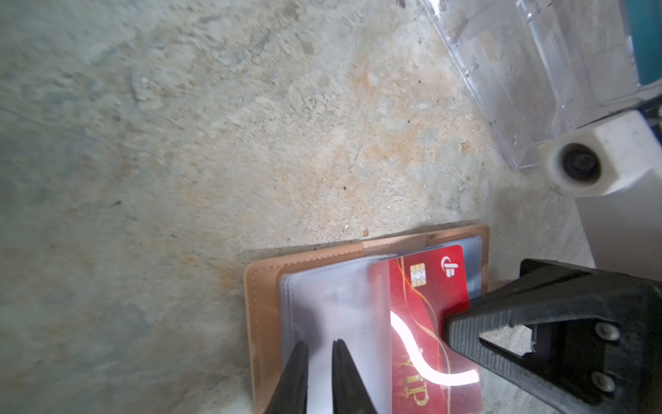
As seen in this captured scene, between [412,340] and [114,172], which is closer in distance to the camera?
[114,172]

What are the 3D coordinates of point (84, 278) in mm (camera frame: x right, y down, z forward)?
(-79, 21, 69)

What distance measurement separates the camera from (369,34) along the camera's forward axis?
0.115 meters

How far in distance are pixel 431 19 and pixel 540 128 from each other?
0.132 m

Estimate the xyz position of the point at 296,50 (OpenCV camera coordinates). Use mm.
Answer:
(-15, -60, 98)

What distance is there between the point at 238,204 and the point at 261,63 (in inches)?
2.06

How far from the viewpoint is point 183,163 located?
8.1cm

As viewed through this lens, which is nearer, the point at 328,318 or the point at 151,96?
the point at 151,96

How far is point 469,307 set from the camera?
140mm

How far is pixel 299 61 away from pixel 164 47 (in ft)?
0.158

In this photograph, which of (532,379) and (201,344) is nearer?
(201,344)

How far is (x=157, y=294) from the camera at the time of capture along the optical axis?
0.078m

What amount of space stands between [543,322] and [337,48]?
0.161m

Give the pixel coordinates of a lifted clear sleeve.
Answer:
(333, 304)

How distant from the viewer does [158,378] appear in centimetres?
7.9

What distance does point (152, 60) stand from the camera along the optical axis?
2.98 inches

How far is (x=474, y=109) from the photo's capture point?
15.5 cm

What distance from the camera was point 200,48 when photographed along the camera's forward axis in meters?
0.082
